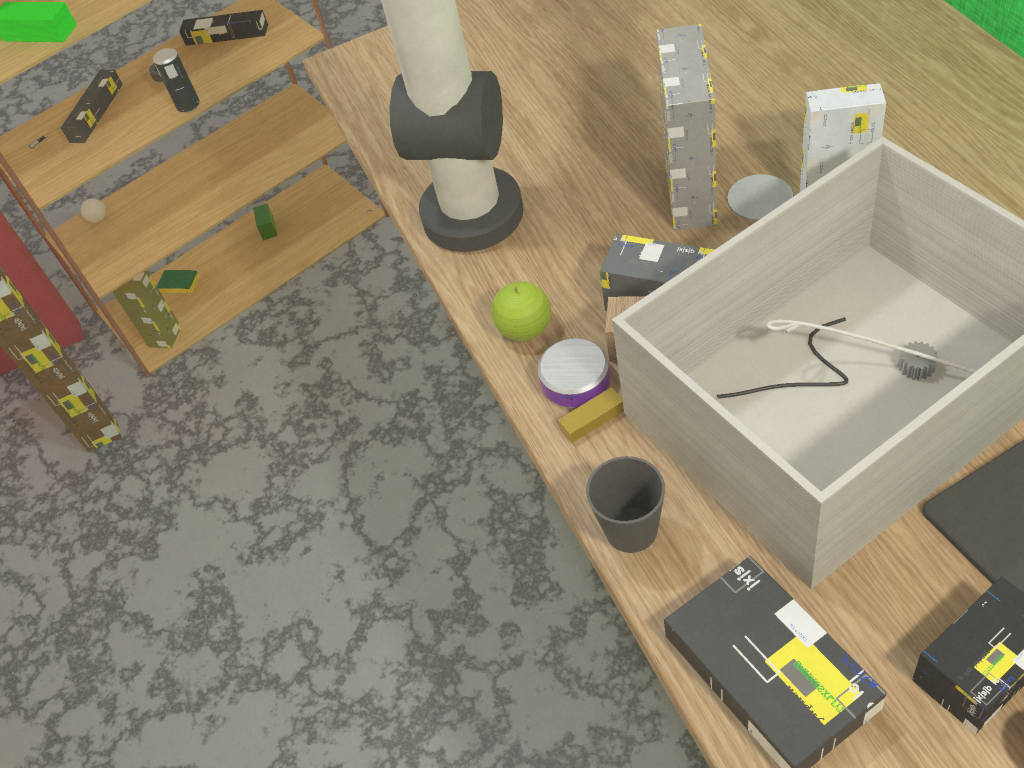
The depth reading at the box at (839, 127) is 134 cm.
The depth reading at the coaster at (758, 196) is 148 cm.
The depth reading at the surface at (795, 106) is 158 cm.
